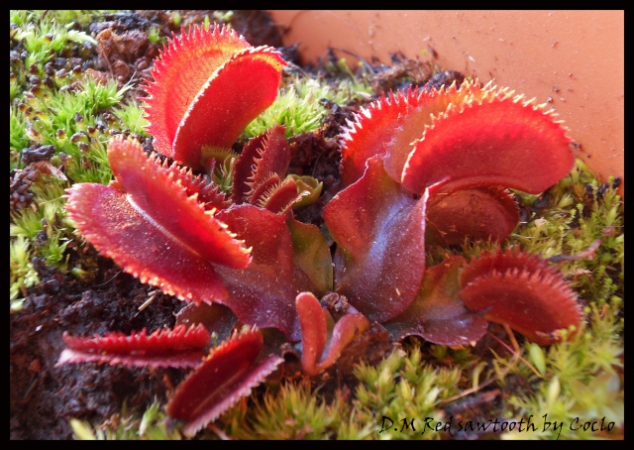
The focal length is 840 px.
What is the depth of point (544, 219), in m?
0.128
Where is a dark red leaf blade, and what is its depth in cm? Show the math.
Location: (491, 149)
Edges: (410, 155), (569, 141)
Size in pixels = sqrt((569 - 410)^2 + (155 - 141)^2) = 160 px
Actual size ≈ 2.1 cm
Distance = focal length * actual size / size in pixels = 840 * 2.1 / 160 = 11.0 cm
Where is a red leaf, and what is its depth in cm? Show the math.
Location: (156, 226)
Edges: (76, 184), (225, 289)
Size in pixels = sqrt((225 - 76)^2 + (289 - 184)^2) = 182 px
Actual size ≈ 2.4 cm
Distance = focal length * actual size / size in pixels = 840 * 2.4 / 182 = 11.1 cm
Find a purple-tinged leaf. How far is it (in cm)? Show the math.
Location: (377, 244)
Edges: (371, 159), (383, 319)
Size in pixels = sqrt((383 - 371)^2 + (319 - 159)^2) = 160 px
Actual size ≈ 2.3 cm
Distance = focal length * actual size / size in pixels = 840 * 2.3 / 160 = 12.1 cm
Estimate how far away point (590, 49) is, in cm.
11.9
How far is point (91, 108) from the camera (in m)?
0.139
